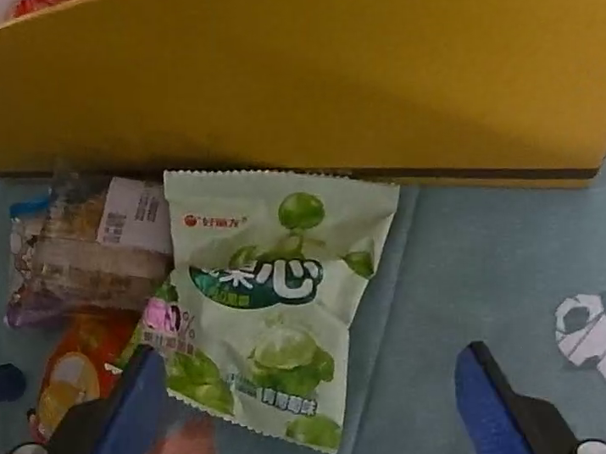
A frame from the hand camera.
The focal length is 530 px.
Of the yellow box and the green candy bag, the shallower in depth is the yellow box.
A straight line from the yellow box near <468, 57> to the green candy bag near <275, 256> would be 97 millimeters long.
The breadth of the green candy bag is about 67 millimeters.
